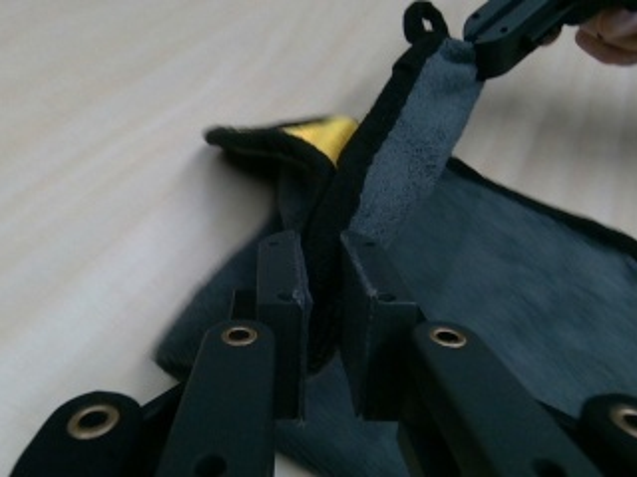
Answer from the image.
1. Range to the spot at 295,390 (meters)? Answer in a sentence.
The spot at 295,390 is at a depth of 0.079 meters.
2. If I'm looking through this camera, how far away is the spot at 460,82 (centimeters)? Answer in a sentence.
The z-distance from the camera to the spot at 460,82 is 21.4 centimeters.
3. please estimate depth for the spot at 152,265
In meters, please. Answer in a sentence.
From the lens, the spot at 152,265 is about 0.192 meters away.
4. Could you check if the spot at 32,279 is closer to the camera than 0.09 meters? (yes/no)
no
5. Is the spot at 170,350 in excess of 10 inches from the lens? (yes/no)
no
